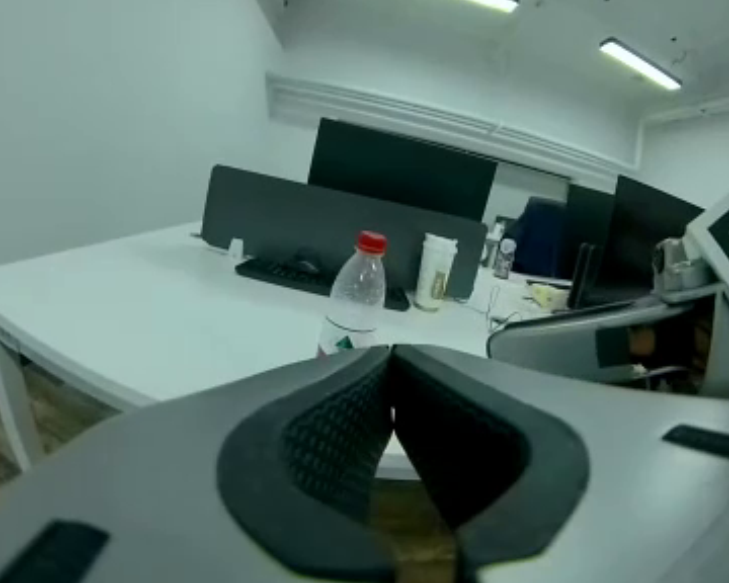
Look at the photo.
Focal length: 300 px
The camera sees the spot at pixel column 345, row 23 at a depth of 8.9 feet.
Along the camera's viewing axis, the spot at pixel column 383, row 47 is 9.1 feet out.
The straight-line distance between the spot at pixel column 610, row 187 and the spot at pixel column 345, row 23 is 14.2 feet.
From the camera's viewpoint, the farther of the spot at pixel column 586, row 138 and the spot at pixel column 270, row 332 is the spot at pixel column 586, row 138.
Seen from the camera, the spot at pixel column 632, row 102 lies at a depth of 9.6 feet.
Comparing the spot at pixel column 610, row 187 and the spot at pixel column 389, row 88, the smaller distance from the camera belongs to the spot at pixel column 389, row 88.
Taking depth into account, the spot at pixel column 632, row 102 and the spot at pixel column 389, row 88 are 12.0 feet apart.
